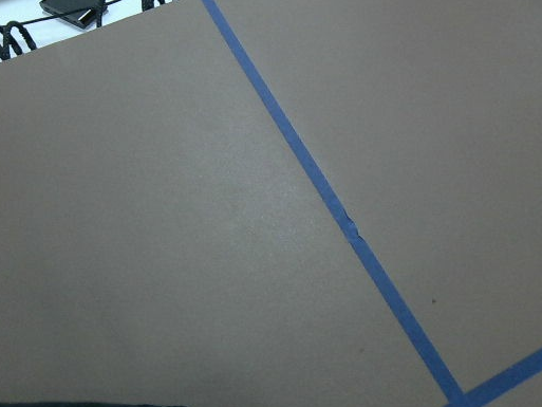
How far is pixel column 0, row 262 from pixel column 244, row 75, in m? Format: JSON
=> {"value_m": 0.226}
How far is pixel column 51, row 389 from pixel column 96, row 156, in m? Format: JSON
=> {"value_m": 0.164}
How far is pixel column 521, row 190 from pixel column 224, row 20, in m? Format: JSON
=> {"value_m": 0.283}
i need the depth for pixel column 244, row 75
Answer in m. Format: JSON
=> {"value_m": 0.401}
Say the depth of pixel column 224, row 20. Answer in m. Format: JSON
=> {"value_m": 0.435}
